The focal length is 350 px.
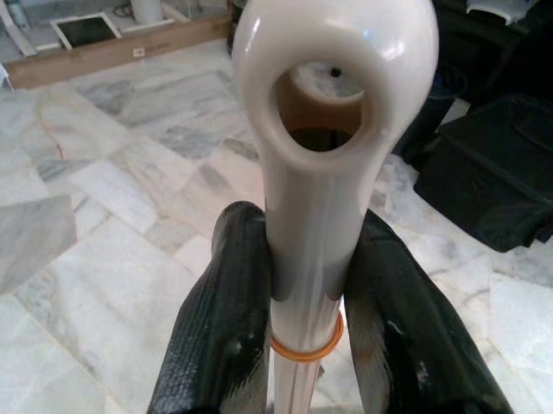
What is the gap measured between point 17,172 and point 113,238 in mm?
419

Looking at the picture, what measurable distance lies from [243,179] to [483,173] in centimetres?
68.2

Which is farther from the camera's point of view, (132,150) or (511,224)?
(132,150)

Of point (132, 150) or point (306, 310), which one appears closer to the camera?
point (306, 310)

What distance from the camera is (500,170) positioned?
34.91 inches

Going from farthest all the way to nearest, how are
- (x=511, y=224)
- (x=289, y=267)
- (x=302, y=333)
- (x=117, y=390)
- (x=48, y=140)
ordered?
1. (x=48, y=140)
2. (x=511, y=224)
3. (x=117, y=390)
4. (x=302, y=333)
5. (x=289, y=267)

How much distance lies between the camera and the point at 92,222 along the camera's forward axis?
96.9cm

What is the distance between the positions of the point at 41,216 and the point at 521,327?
4.243 feet

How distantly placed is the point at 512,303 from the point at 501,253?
0.526 feet

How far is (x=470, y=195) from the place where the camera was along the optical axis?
98.1 cm

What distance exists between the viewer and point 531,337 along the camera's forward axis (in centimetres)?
85.7

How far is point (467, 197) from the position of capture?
39.15 inches

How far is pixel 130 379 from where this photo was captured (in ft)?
2.419

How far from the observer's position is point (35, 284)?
0.852 m

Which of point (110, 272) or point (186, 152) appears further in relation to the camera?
point (186, 152)

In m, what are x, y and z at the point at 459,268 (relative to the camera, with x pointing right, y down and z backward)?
(0.495, 0.167, -0.966)

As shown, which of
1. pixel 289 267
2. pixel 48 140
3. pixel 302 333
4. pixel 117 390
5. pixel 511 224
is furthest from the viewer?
pixel 48 140

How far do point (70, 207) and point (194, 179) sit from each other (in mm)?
357

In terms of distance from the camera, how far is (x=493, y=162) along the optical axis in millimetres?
904

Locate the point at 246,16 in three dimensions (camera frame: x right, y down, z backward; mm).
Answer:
(-7, -43, -78)

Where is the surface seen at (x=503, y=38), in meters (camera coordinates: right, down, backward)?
(0.648, -0.495, -1.013)

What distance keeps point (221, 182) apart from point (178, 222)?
194 millimetres

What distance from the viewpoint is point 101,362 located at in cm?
75.4
